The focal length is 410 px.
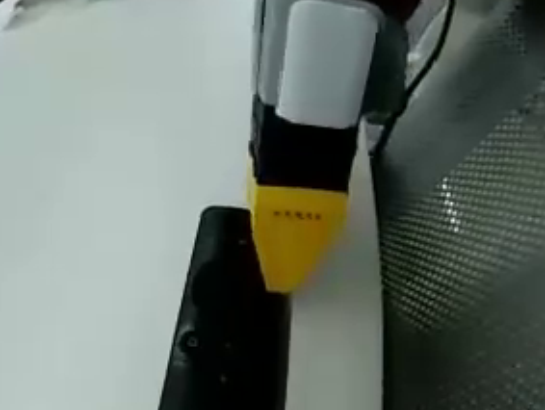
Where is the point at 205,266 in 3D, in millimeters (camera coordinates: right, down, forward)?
(-26, 24, 155)

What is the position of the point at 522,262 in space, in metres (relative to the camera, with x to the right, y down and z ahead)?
(0.084, 0.016, 0.116)

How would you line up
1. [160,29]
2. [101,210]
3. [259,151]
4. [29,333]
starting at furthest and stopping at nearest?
1. [160,29]
2. [101,210]
3. [29,333]
4. [259,151]

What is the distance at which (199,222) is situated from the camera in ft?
0.579

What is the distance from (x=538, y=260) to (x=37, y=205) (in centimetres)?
21.9

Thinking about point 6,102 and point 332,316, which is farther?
point 6,102

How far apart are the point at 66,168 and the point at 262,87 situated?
0.154 m

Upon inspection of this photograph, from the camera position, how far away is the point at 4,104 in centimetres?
25.5

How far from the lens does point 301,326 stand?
0.153m

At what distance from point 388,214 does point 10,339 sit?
18.3 cm

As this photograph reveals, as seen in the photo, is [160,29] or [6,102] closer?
[6,102]

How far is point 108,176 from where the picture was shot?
0.203m

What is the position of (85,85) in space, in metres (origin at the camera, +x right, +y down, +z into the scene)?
(-0.137, -0.094, 0.276)

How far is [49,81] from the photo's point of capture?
281mm

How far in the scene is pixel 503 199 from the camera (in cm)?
13.3

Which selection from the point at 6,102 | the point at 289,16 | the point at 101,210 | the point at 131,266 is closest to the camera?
the point at 289,16

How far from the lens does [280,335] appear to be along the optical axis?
0.474 ft

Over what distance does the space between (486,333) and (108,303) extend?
0.463 ft

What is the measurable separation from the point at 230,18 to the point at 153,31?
0.087 meters

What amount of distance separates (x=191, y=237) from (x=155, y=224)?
19mm

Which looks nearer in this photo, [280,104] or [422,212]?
[280,104]

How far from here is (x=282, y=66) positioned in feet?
0.305

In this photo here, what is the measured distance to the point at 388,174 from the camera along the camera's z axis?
218 mm
